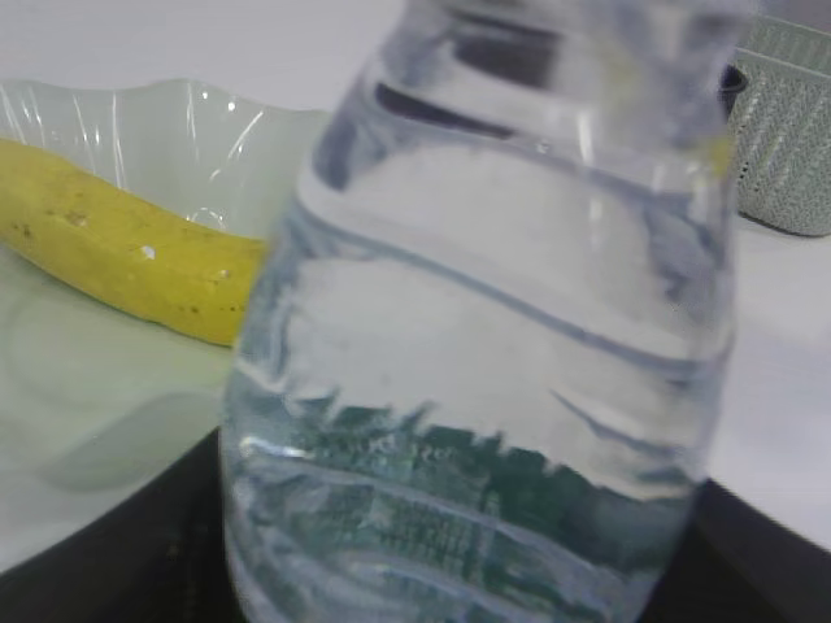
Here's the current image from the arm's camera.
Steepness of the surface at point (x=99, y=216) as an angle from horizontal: 19°
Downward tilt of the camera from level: 36°
